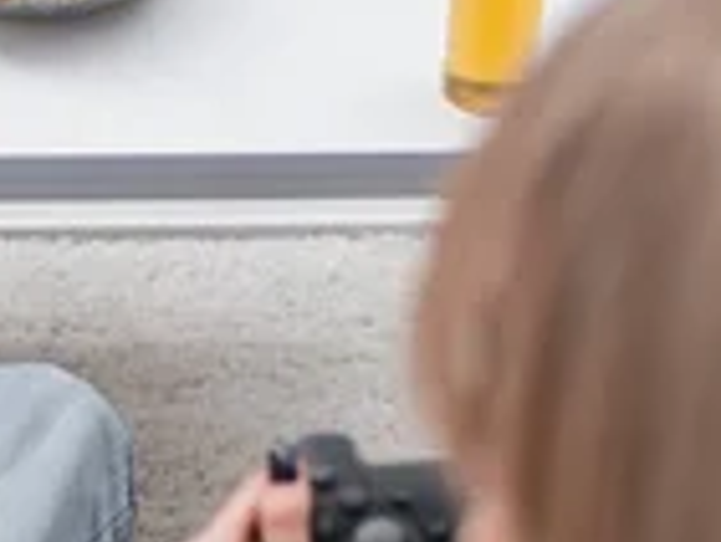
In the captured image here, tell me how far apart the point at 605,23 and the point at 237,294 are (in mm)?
1293

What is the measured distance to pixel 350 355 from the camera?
6.08ft

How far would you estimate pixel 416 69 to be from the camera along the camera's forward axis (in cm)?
146

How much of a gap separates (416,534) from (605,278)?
407 mm

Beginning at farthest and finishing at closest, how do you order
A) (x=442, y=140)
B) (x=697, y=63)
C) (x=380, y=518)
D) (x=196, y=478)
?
(x=196, y=478) > (x=442, y=140) > (x=380, y=518) > (x=697, y=63)

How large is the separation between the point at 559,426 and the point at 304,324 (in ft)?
4.13

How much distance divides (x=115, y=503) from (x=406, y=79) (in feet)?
0.81

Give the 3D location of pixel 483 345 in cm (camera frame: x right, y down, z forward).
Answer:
(3, 2, 64)

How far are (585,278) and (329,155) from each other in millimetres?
789

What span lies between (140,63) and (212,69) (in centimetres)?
4

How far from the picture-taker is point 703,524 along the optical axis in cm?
60

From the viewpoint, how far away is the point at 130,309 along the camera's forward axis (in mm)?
1866

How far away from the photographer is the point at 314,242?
1.95 meters

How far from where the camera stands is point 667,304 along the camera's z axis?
1.93 feet

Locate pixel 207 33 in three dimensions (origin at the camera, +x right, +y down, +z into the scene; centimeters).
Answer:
(-7, -12, 147)

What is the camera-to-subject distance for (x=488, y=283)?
631 millimetres

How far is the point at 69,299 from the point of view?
6.14ft

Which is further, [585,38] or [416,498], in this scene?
[416,498]

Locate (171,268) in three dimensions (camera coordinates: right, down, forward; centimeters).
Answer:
(-12, 0, 191)

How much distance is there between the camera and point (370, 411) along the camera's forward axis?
5.93 ft

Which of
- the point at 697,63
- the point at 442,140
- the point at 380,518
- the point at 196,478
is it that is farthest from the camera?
the point at 196,478

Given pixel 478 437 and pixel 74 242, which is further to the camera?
pixel 74 242

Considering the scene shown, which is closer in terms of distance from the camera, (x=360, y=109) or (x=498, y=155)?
(x=498, y=155)
